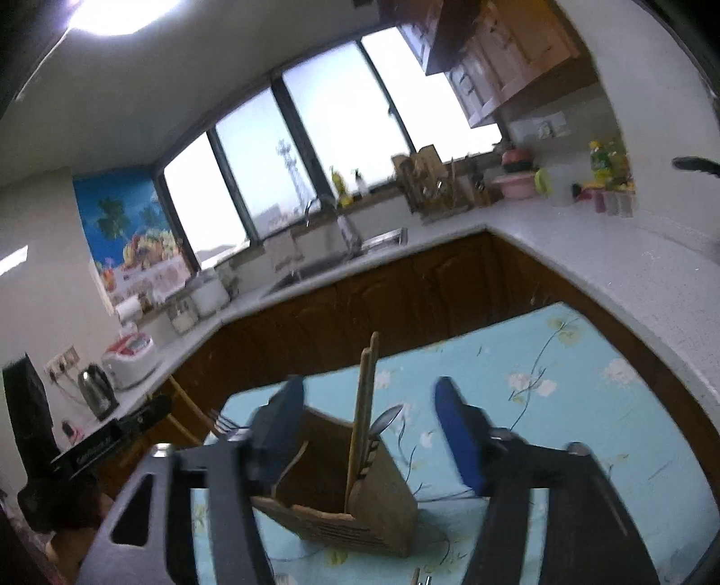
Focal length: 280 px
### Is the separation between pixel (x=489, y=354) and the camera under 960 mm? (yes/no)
yes

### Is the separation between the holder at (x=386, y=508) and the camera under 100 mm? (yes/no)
no

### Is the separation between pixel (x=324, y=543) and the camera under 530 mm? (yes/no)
yes

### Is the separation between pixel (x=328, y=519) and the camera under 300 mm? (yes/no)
yes

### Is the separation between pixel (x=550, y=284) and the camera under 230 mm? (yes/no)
no

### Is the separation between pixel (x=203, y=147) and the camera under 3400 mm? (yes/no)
yes

